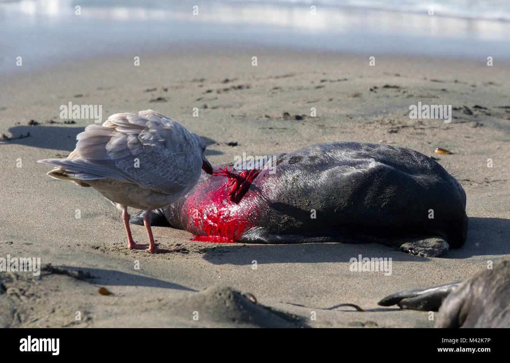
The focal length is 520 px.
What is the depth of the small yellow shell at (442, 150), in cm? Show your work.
Edges: (433, 150), (451, 152)
True span ≈ 24.1 cm
Span in pixels = sqrt((451 - 433)^2 + (152 - 150)^2) = 18 px
Distance = focal length * true span / span in pixels = 520 * 24.1 / 18 = 696.2 cm
